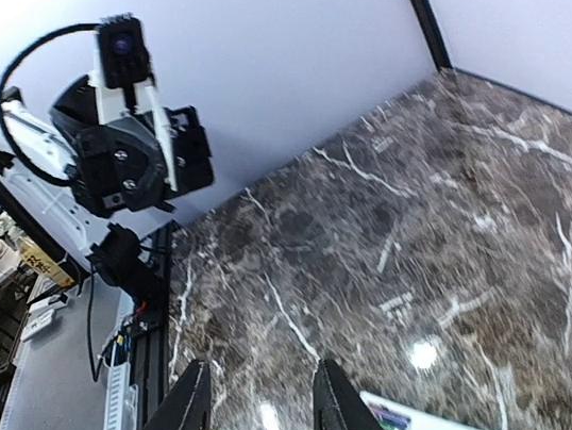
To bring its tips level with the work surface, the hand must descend 26.1 cm.
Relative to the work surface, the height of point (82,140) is 31.8 cm.
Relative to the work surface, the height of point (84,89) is 34.6 cm.
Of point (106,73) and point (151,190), point (106,73) is higher.
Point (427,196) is 0.0 cm above the work surface.
